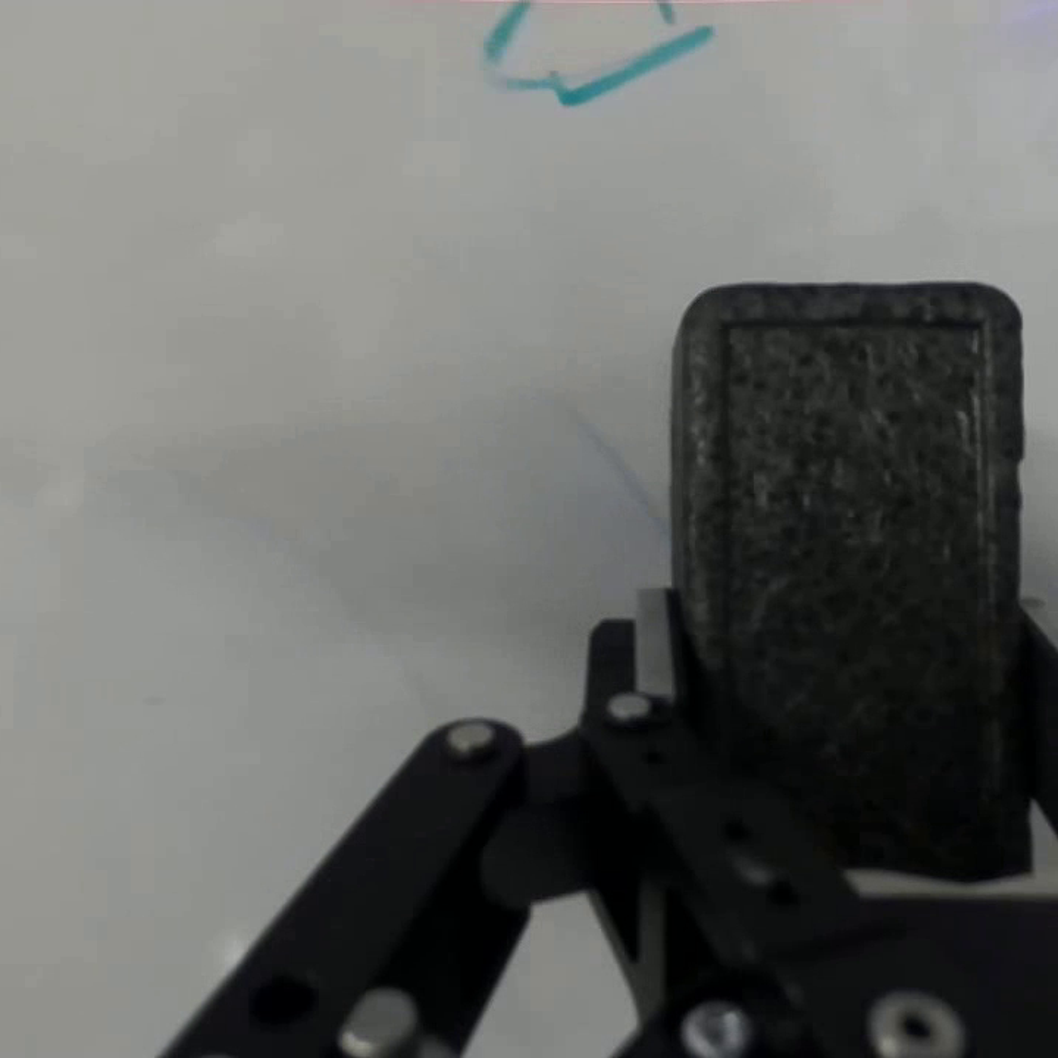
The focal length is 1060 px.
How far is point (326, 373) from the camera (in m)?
0.22
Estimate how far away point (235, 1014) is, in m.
0.08
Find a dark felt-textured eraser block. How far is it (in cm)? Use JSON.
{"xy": [847, 384], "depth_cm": 14.3}
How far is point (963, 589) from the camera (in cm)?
14.4
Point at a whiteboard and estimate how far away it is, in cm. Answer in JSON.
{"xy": [207, 281], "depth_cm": 21.7}
